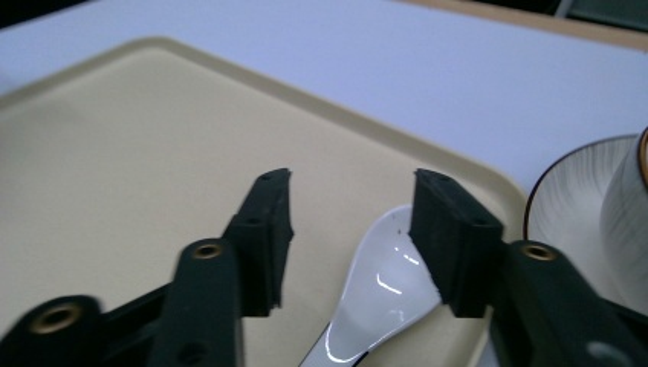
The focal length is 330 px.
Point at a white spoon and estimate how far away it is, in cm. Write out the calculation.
Location: (390, 294)
Opposite edges: (346, 281), (420, 317)
Size in the image = sqrt((420 - 346)^2 + (317 - 281)^2) = 82 px
Real size: about 3.6 cm
Depth = focal length * real size / size in the image = 330 * 3.6 / 82 = 14.5 cm
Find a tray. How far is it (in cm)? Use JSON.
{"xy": [142, 136], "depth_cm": 24.0}
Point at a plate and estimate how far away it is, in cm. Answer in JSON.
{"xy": [566, 201], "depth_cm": 16.4}
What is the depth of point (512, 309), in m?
0.065
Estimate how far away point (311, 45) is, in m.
0.322
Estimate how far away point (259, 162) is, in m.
0.215
